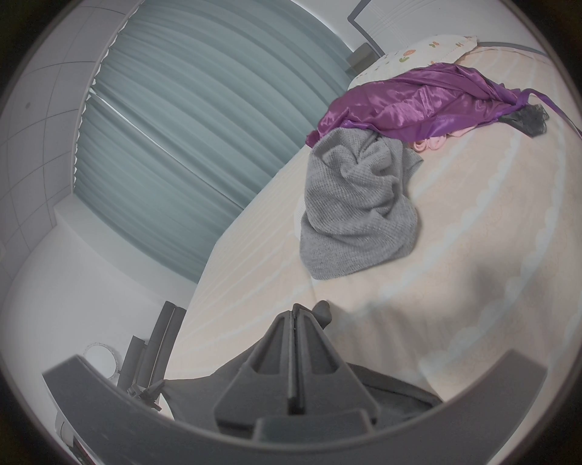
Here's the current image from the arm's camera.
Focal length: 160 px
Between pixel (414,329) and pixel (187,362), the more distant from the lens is pixel (187,362).
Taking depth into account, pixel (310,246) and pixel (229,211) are 148 cm apart.
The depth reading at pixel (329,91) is 96 cm.
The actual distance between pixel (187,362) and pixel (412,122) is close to 83 cm.
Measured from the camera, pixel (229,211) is 153 cm away.
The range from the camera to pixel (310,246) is 22 cm.
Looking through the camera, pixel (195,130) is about 103 cm away.
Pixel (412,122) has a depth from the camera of 16 cm.
